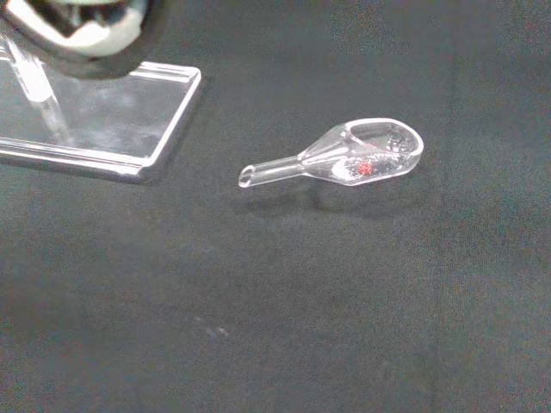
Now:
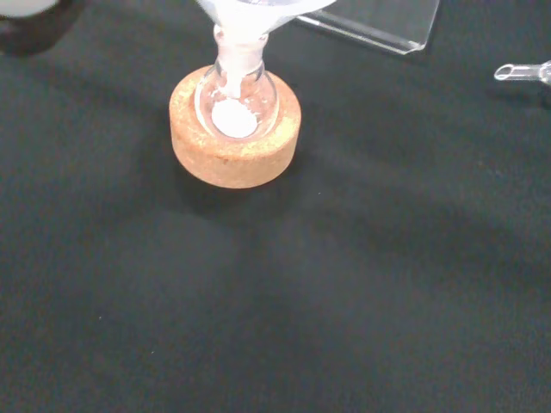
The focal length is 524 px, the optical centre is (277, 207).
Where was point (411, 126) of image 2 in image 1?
[112, 280]
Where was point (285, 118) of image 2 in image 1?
out of view
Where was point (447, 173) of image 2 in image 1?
[144, 346]
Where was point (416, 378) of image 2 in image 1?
out of view
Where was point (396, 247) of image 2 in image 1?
out of view
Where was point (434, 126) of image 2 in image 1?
[146, 273]
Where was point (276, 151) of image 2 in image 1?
out of view
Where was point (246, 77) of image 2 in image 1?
out of view
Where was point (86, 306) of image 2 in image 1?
out of view
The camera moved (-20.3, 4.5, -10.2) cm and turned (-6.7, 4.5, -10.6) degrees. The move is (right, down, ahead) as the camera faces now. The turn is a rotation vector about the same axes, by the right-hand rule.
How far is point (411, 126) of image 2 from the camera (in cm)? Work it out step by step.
Match in image 1: (112, 280)
Lens distortion: small
With the camera's turn undone = (112, 280) rotated by (6.7, -4.5, 10.6) degrees = (62, 184)
Shift in x = 62 - 411 = -349 px
Pixels from centre = 62 - 277 = -215 px
Depth = (focal length * move right - pixels from centre * move ahead) / shift = (524 * (-20.3) - (-215) * (-10.2)) / (-349) = (-10637.2 - 2193) / (-349) = -12830.2 / (-349) = 36.8 cm
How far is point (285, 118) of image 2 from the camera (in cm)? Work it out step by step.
Match in image 1: out of view, so can't triangulate
Depth by eye: about 31.6 cm
